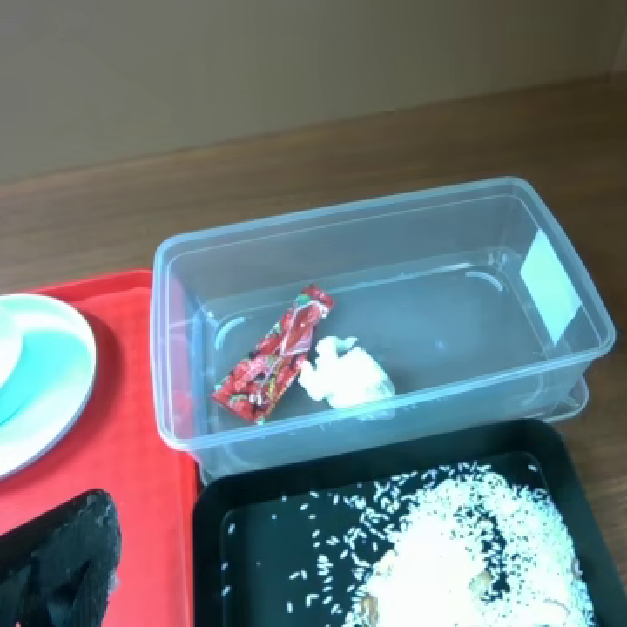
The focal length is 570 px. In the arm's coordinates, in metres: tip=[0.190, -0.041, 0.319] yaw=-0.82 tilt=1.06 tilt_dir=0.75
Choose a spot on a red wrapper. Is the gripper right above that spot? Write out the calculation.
Red wrapper: pixel (248, 392)
Spot straight below the gripper: below the picture
Error right in the picture ≈ -0.112 m
Error up in the picture ≈ 0.188 m
Picture right, in the arm's axes = (cos(yaw), sin(yaw)) = (cos(-0.82), sin(-0.82)) = (0.682, -0.731)
Picture up, in the arm's axes = (-sin(yaw), cos(yaw)) = (0.731, 0.682)
Move = error right * picture right + error up * picture up = -0.112 * (0.682, -0.731) + 0.188 * (0.731, 0.682) = (0.061, 0.210) m
Target = tip + move = (0.190, -0.041) + (0.061, 0.210) = (0.251, 0.169) m
Length of the move = sqrt(0.061^2 + 0.210^2) = 0.219 m
Lined up (within 0.02 m)? 0.219 >= 0.02, so no
